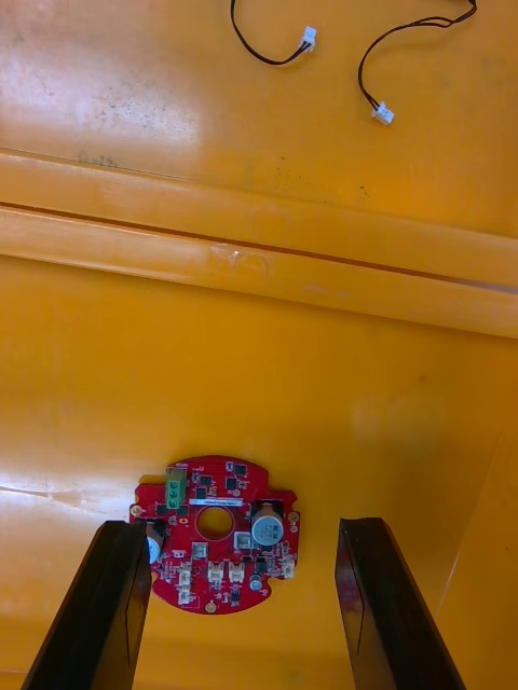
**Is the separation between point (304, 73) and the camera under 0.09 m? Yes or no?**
No.

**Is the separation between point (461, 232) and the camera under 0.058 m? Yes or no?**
No.

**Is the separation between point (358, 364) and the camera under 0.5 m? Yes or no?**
Yes.

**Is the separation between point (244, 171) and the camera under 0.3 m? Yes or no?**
Yes.

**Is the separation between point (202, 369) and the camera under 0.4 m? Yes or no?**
Yes.

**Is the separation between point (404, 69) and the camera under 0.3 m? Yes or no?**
Yes.

